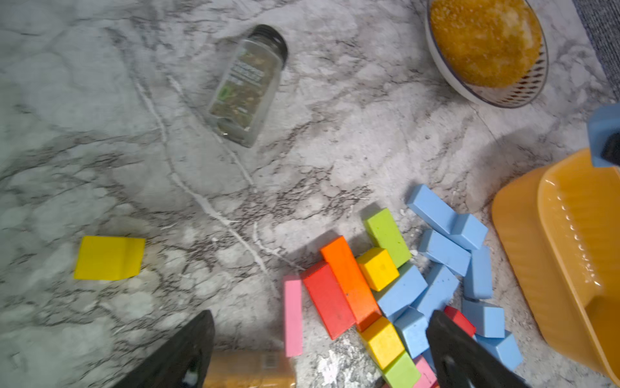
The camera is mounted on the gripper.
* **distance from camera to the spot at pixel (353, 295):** 21.8 cm
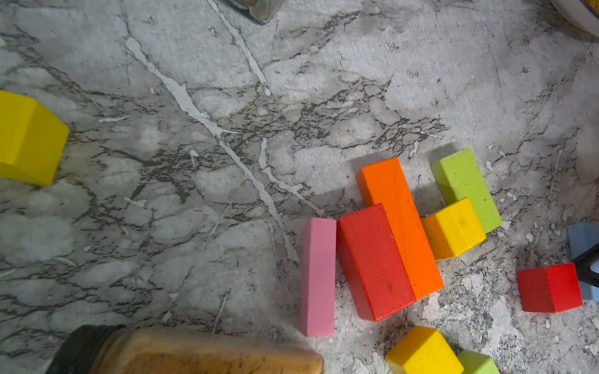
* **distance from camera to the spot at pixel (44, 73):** 21.0 cm
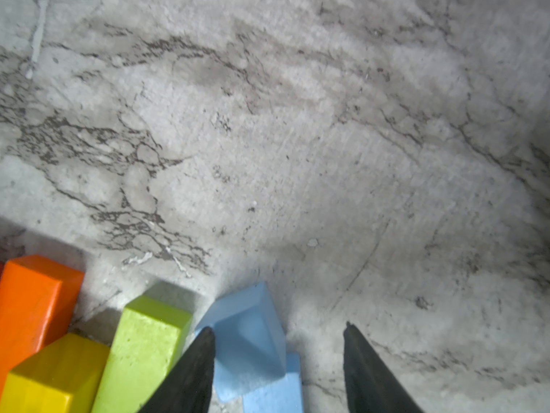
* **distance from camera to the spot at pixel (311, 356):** 12.7 cm
